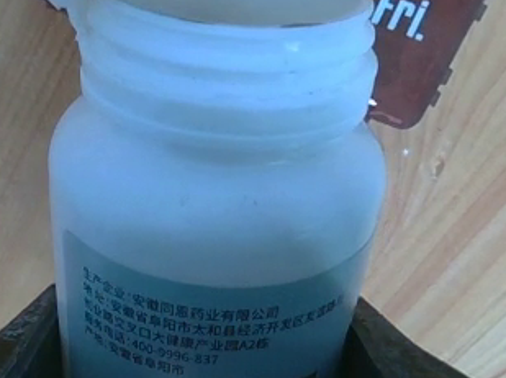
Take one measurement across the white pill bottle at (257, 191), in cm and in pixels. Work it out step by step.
Actual size ≈ 4.5 cm
Endpoints: (52, 209), (384, 181)
Size in pixels = √((384 - 52)² + (209 - 181)²) = 333 px
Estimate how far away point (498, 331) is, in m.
0.19
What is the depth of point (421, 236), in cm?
17.7
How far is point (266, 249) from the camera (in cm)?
8.7
